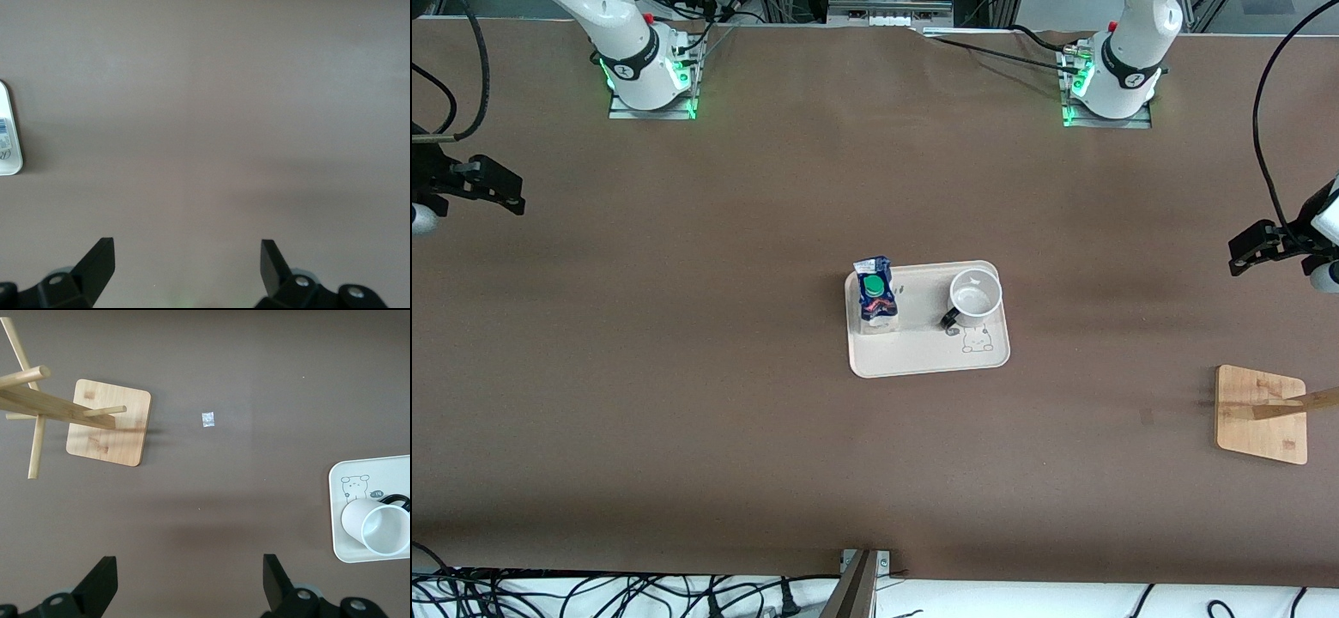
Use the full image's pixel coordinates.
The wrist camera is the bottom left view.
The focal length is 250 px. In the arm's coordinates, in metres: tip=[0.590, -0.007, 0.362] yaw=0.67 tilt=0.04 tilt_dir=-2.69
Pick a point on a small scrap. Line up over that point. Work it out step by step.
Small scrap: pixel (208, 420)
Spot straight below the gripper: (208, 482)
Gap right in the picture ≈ 0.001 m
Gap up in the picture ≈ 0.130 m
Picture right, in the arm's axes = (cos(yaw), sin(yaw)) = (cos(0.67), sin(0.67)) = (0.784, 0.621)
Picture up, in the arm's axes = (-sin(yaw), cos(yaw)) = (-0.621, 0.784)
Move = gap right × picture right + gap up × picture up = 0.001 × (0.784, 0.621) + 0.130 × (-0.621, 0.784) = (-0.080, 0.103) m
New position = tip + move = (0.590, -0.007) + (-0.080, 0.103) = (0.510, 0.096) m
Length of the move = √((-0.080)² + 0.103²) = 0.130 m
Lined up to begin with (within 0.02 m)? 0.130 ≥ 0.02, so no
